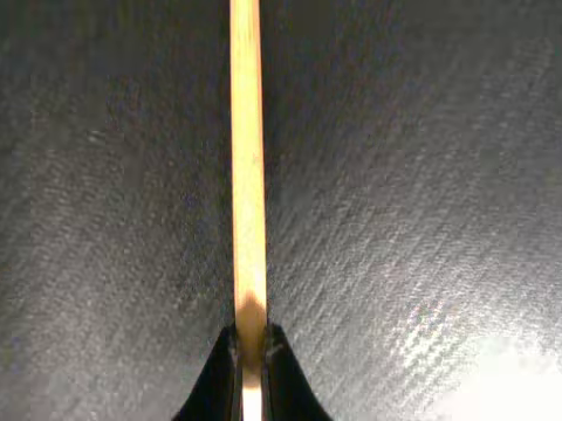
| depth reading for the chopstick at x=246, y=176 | 8.7 cm |
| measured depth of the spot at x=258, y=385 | 9.0 cm |
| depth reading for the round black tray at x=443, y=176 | 9.5 cm |
